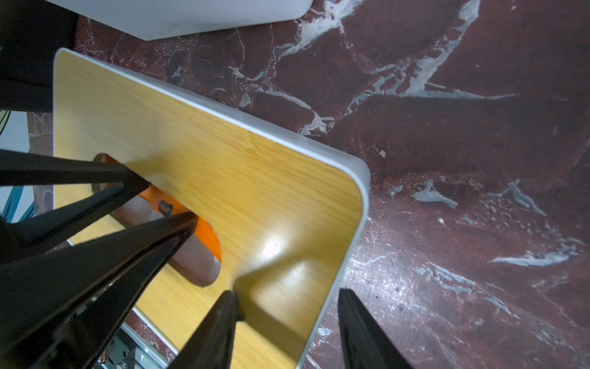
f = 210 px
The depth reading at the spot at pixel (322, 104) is 16.2 cm.
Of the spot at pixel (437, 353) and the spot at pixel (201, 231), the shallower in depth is the spot at pixel (201, 231).
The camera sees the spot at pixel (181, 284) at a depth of 11.2 cm.
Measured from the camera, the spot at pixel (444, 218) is 13.8 cm away.
